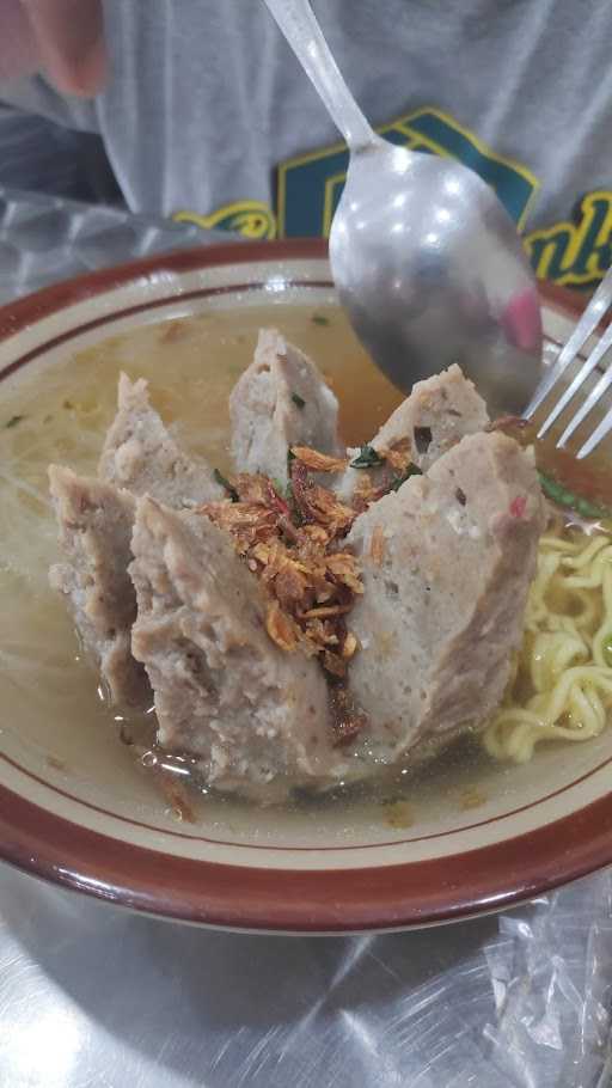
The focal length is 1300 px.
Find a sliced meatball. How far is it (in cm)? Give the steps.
Position in the image: (444, 592)
Opposite edges: (396, 757), (489, 434)
Size in pixels = sqrt((489 - 396)**2 + (757 - 434)**2) = 336 px
Real size ~ 6.5 cm
Depth = focal length * real size / size in pixels = 1300 * 6.5 / 336 = 25.1 cm
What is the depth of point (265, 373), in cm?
31.4
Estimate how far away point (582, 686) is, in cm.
29.1
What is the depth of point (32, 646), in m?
0.30
